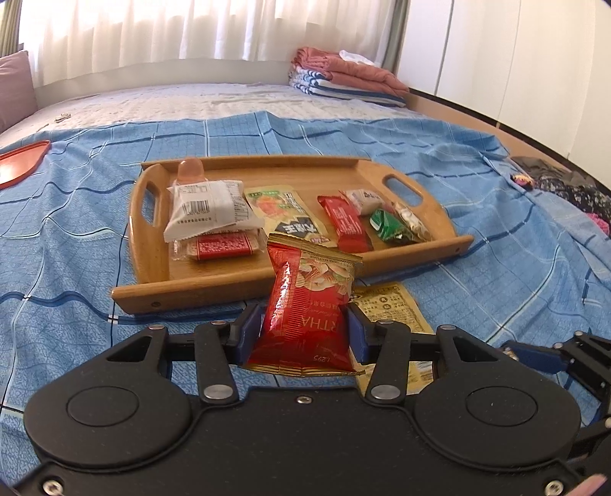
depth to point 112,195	30.3 centimetres.
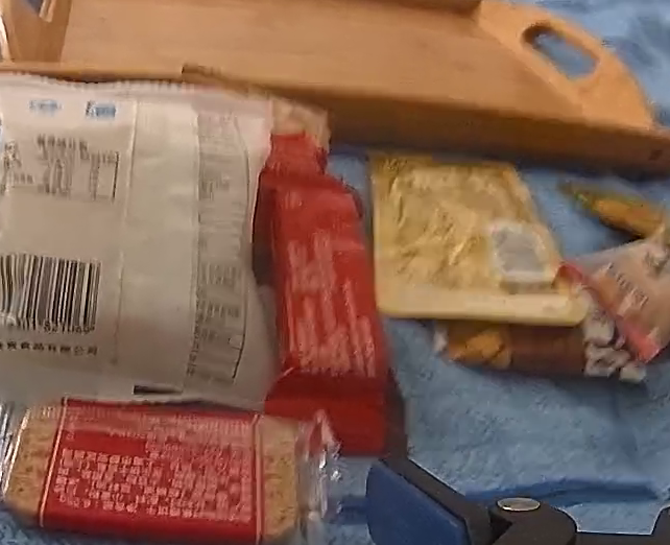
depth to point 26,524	14.8 centimetres.
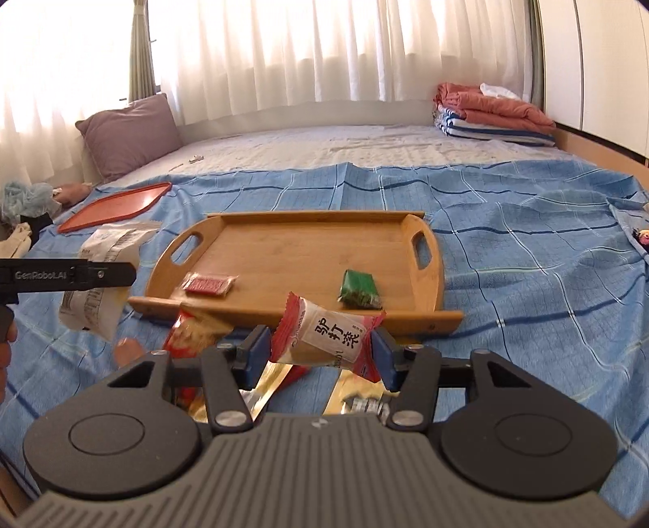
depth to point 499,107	102.7 centimetres.
